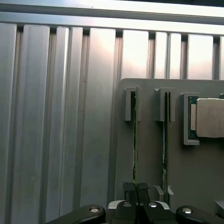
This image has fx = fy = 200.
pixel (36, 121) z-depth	236 mm.
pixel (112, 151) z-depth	230 mm.
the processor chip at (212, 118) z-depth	206 mm.
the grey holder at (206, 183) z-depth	216 mm.
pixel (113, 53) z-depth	237 mm.
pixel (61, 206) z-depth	229 mm.
